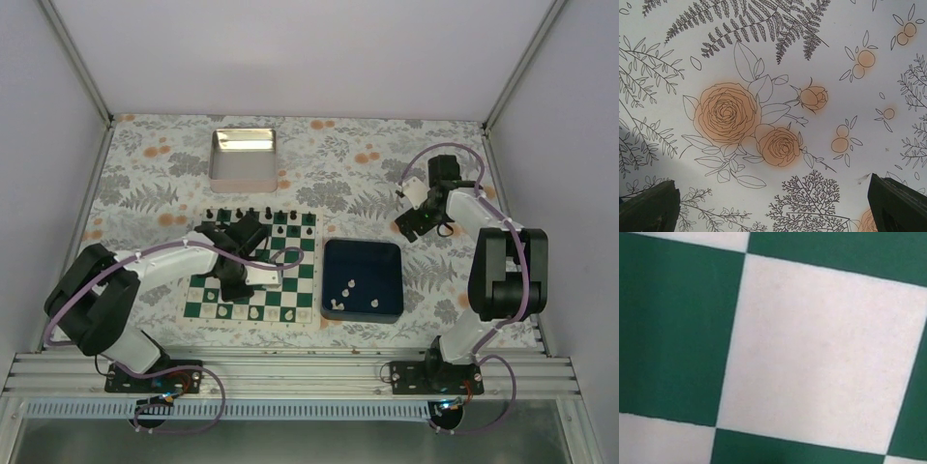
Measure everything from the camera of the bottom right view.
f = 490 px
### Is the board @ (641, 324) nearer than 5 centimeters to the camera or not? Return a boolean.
false

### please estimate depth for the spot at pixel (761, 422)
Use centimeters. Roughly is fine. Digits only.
10

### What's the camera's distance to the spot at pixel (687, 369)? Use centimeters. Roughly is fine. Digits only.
10

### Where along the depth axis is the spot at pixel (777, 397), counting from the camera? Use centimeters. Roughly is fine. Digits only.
10

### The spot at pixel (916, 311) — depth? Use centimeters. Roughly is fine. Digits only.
10

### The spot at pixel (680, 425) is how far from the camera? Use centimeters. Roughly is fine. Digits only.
10

